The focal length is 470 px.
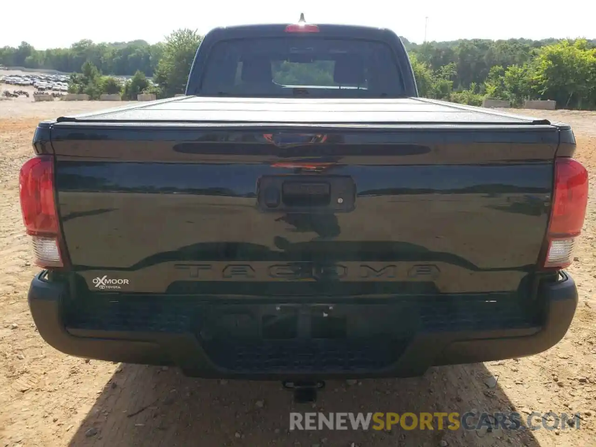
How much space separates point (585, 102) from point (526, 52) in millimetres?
54883

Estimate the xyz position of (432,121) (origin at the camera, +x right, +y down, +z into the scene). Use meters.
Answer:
(0.56, -0.43, 1.99)

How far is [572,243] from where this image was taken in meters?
2.02

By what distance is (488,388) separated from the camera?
9.82 ft

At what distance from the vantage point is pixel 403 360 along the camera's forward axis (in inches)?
79.3

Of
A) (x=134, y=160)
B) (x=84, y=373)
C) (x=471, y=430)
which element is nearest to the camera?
(x=134, y=160)

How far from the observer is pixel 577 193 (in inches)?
75.9

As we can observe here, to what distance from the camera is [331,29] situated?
414 centimetres

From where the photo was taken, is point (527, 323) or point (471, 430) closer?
point (527, 323)

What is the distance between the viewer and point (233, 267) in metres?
2.00

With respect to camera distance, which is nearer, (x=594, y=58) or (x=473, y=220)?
(x=473, y=220)

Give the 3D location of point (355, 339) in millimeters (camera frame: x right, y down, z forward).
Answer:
(258, 516, 2117)

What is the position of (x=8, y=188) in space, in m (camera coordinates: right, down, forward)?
(-4.86, -0.59, 7.97)

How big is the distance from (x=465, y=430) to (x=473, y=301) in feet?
3.17

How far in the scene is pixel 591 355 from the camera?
3.38m

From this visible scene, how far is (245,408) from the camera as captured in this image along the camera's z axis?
9.02ft

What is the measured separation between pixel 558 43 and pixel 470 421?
137ft

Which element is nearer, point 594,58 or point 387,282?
point 387,282

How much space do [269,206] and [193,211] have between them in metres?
0.31

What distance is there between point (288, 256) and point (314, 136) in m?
0.50

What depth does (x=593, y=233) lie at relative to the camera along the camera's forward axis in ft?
19.8

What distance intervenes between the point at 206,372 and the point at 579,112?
83.6ft

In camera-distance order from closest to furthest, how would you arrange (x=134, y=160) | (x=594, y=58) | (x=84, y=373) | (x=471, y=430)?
(x=134, y=160)
(x=471, y=430)
(x=84, y=373)
(x=594, y=58)
